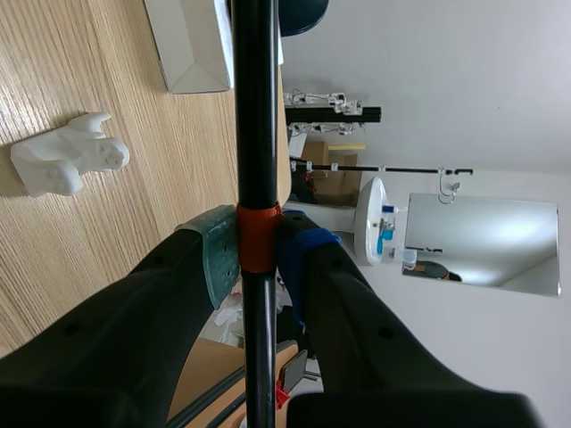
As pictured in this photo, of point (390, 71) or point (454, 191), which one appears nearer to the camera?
point (390, 71)

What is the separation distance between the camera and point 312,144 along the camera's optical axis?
2450 millimetres

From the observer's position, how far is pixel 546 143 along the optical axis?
200.9 centimetres

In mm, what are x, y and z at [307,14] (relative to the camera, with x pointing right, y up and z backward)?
(31, 369, -648)

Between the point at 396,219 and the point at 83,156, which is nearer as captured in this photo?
the point at 83,156

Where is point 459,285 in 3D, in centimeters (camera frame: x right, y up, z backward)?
(113.2, -49.6, -232.5)

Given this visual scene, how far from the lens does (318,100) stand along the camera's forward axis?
1.900 meters

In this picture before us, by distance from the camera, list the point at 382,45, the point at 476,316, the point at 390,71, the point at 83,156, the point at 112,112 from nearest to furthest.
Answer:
the point at 83,156
the point at 112,112
the point at 382,45
the point at 390,71
the point at 476,316

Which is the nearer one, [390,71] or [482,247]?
[390,71]

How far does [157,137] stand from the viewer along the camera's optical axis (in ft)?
1.224

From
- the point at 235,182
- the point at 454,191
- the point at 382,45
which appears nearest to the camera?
the point at 235,182

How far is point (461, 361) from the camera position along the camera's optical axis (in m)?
2.206

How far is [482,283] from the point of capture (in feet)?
7.479

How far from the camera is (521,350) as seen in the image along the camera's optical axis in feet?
6.904

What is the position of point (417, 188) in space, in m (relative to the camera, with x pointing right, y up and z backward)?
(0.940, 0.172, -2.583)

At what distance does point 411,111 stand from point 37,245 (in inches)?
81.84

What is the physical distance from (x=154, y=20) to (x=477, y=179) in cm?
255.9

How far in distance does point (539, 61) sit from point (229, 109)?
163.1 cm

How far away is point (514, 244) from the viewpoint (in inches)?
89.26

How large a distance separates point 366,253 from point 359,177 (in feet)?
2.026

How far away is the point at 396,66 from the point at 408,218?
1.176m

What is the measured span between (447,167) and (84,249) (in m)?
2.603

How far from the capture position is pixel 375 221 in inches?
93.01
